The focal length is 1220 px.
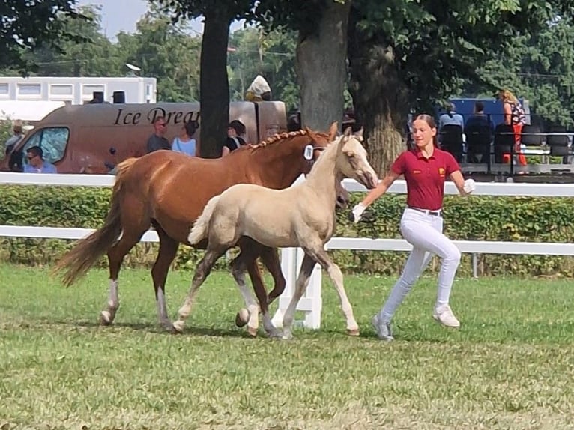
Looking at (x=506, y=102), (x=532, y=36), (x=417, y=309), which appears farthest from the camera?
(x=506, y=102)

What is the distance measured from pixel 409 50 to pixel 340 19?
5.14 metres

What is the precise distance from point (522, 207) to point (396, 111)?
28.2 ft

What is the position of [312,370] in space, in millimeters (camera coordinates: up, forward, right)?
(-1091, 8523, 181)

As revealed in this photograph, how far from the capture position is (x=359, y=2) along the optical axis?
65.9ft

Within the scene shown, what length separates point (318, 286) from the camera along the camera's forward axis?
11.6 metres

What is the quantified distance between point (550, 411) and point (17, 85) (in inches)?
2730

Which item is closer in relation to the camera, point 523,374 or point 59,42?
point 523,374

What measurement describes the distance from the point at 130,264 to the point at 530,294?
5.75 metres

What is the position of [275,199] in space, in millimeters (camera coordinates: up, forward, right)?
(126, 10000, -96)

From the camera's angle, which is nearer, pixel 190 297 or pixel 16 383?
pixel 16 383

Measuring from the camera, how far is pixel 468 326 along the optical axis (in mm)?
11586

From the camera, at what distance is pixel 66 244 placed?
56.2ft

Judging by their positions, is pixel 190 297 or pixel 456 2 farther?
pixel 456 2

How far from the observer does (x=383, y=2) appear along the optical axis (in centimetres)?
1970

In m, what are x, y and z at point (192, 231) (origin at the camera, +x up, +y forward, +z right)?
(-0.15, 10.45, -0.82)

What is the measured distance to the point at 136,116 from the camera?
2838cm

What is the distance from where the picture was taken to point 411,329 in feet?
36.8

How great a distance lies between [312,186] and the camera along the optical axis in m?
9.93

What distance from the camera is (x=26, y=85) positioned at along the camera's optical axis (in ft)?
249

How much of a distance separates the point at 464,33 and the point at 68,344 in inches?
643

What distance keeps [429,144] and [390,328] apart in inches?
68.6

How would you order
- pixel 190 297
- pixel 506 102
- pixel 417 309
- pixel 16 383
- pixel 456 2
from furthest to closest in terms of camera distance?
1. pixel 506 102
2. pixel 456 2
3. pixel 417 309
4. pixel 190 297
5. pixel 16 383
